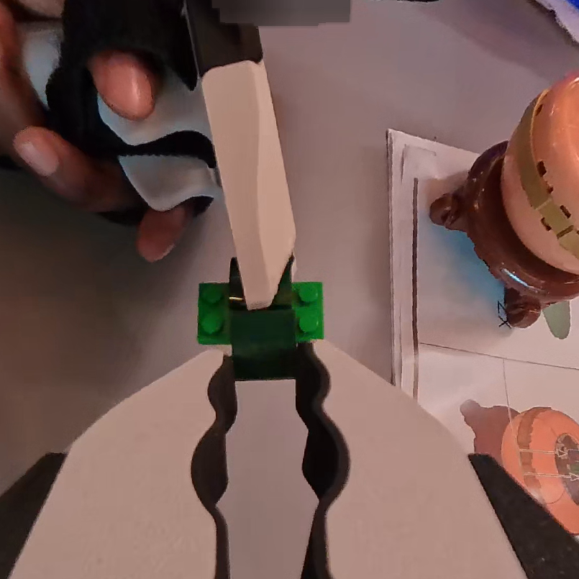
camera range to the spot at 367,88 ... 30.4 centimetres
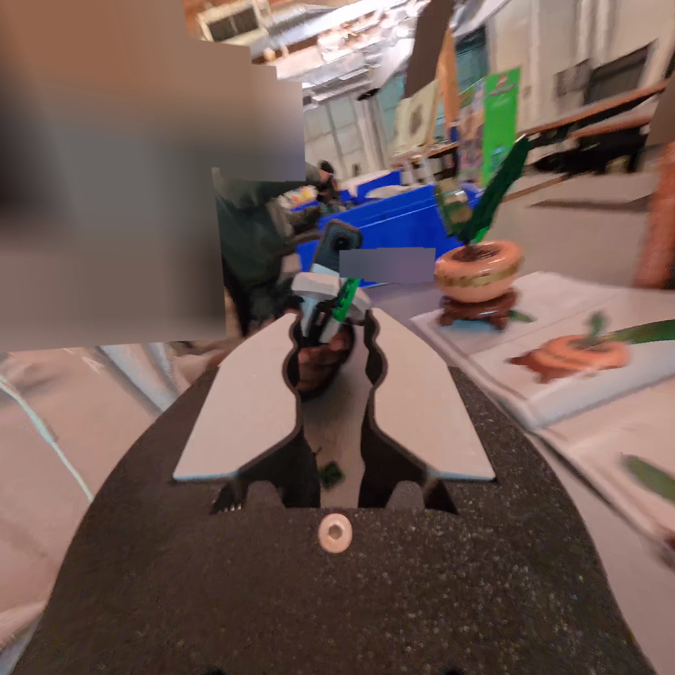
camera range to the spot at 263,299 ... 104.4 centimetres
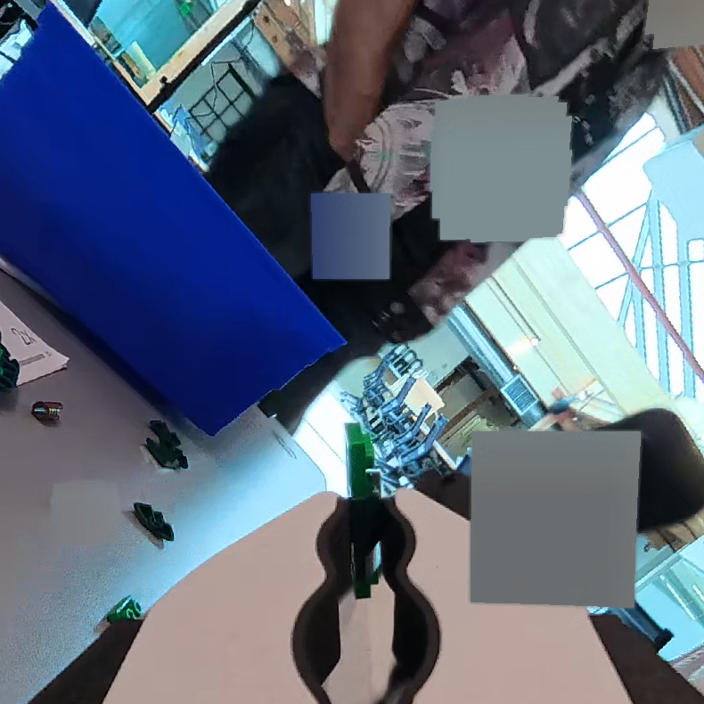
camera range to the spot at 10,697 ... 15.5 centimetres
